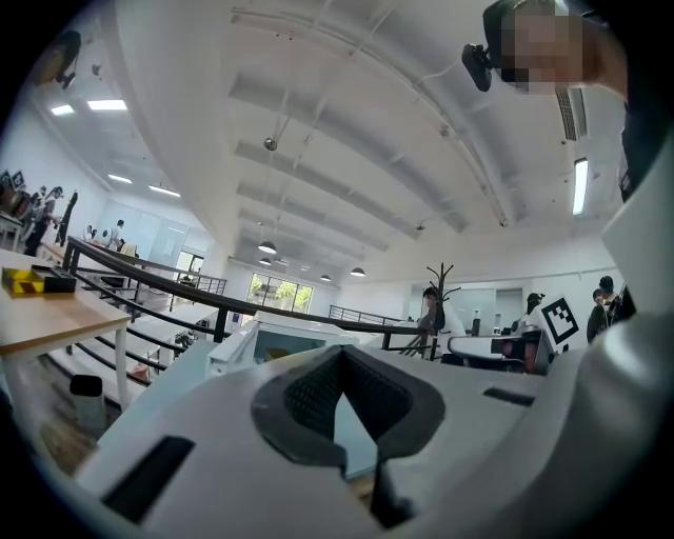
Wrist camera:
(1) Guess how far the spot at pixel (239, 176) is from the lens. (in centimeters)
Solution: It's roughly 341.4 cm from the lens.
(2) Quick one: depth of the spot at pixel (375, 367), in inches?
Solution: Depth: 2.9 in.
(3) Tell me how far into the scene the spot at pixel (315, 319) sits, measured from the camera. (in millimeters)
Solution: Close to 1068 mm.
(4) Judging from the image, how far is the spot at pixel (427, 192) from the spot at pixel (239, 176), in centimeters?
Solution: roughly 461.5 cm
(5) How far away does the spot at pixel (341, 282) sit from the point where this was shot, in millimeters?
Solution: 6395 mm.
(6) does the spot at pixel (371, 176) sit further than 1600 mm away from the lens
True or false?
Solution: true
